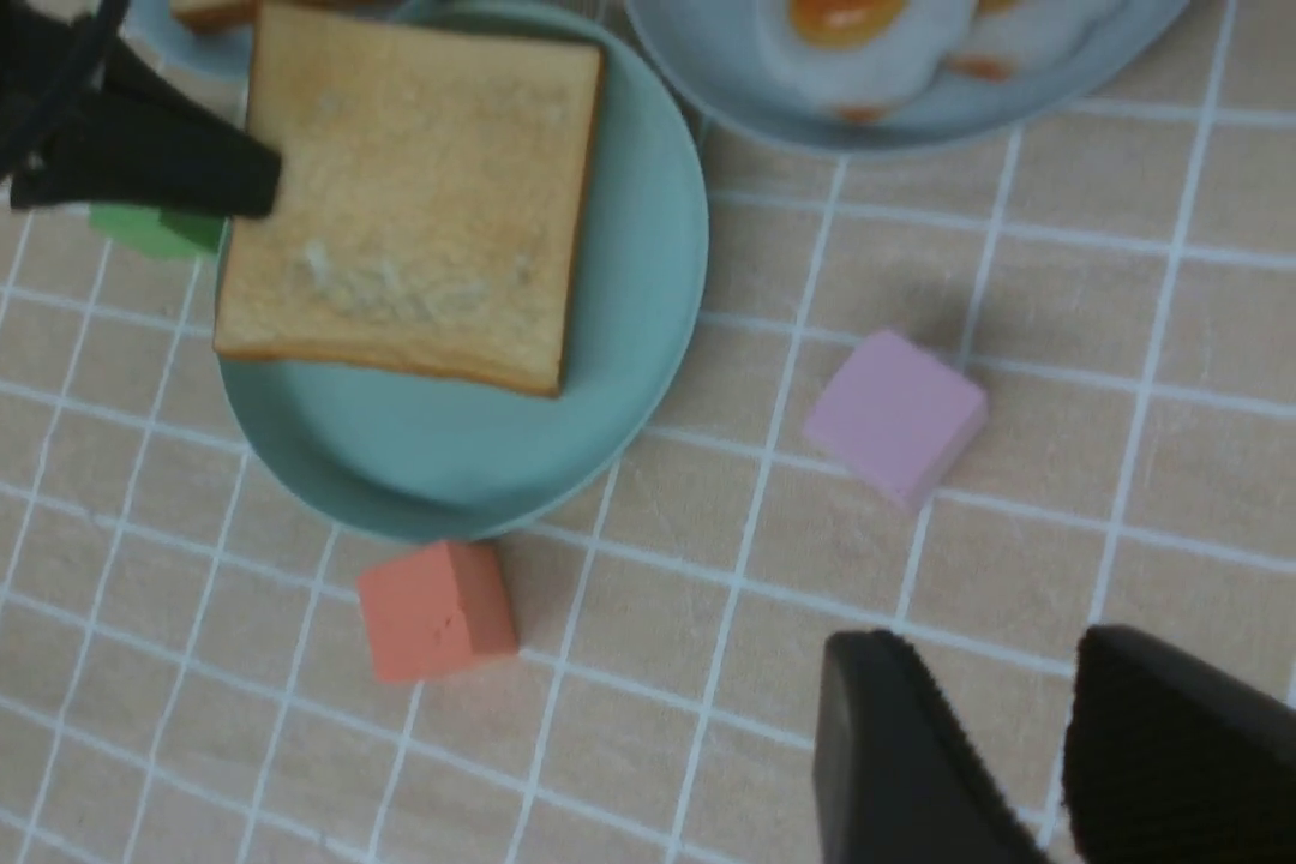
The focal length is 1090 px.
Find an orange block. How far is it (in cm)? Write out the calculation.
Position in the image: (435, 595)
Opposite edges: (366, 625), (506, 594)
Span in the image = sqrt((506 - 366)^2 + (625 - 594)^2) = 143 px
True span ≈ 4.6 cm
Depth = focal length * true span / span in the image = 1090 * 4.6 / 143 = 35.1 cm
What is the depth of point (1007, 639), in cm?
30.4
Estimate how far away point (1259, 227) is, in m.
0.30
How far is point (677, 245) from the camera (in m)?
0.35
